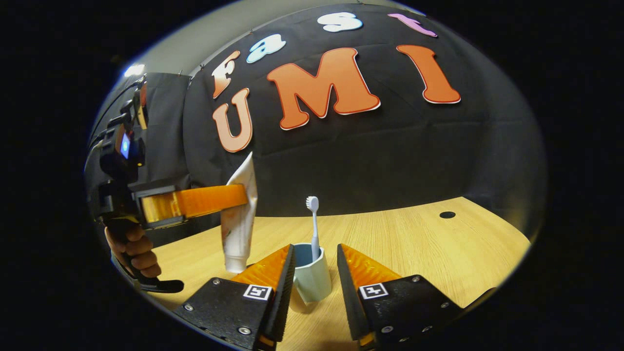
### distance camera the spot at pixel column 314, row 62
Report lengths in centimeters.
38.4 cm.

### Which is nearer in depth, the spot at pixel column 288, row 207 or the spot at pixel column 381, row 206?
The spot at pixel column 381, row 206.

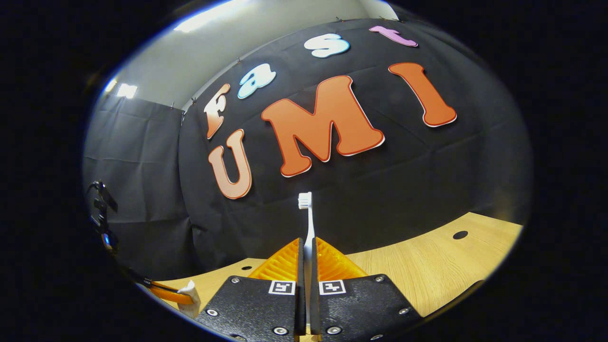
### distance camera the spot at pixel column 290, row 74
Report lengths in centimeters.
44.8 cm.

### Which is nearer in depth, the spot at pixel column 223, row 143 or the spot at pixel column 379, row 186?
The spot at pixel column 379, row 186.

